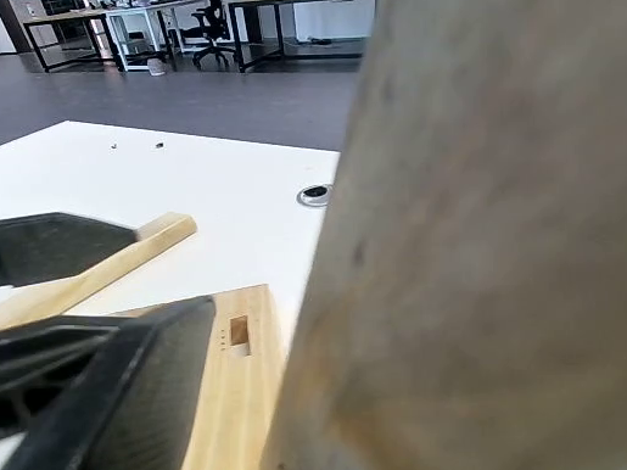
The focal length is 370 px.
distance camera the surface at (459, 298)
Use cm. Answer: ~6.0cm
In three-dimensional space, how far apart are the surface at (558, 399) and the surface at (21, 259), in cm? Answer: ~17.7cm
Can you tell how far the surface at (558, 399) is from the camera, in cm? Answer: ~4.8cm
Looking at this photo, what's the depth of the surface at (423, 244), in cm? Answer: ~6.6cm
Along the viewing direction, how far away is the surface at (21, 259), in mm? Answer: ~146mm
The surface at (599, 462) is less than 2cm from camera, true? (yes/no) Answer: No
